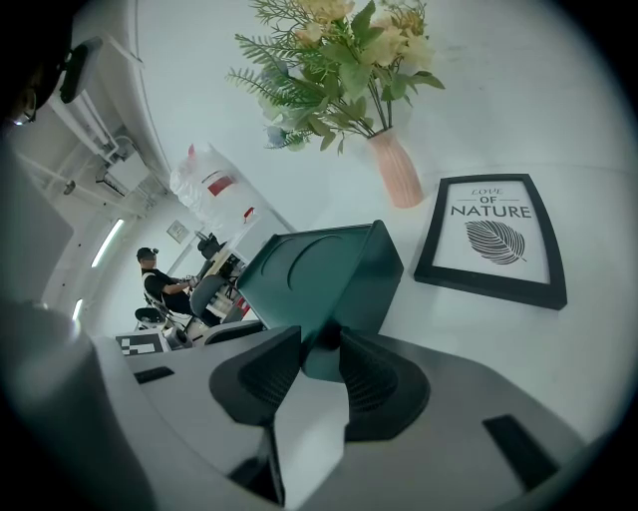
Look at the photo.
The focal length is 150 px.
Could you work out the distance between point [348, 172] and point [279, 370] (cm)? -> 41.3 centimetres
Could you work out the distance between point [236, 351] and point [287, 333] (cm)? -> 3.4 centimetres
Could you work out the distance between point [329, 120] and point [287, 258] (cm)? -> 20.9 centimetres
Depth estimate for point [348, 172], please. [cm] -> It's 36.3 centimetres away.
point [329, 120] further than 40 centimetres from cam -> no
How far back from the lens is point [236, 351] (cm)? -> Roughly 6.2 centimetres from the viewpoint.
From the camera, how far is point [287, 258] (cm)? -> Roughly 20.7 centimetres from the viewpoint.
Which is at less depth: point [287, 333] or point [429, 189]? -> It's point [287, 333].
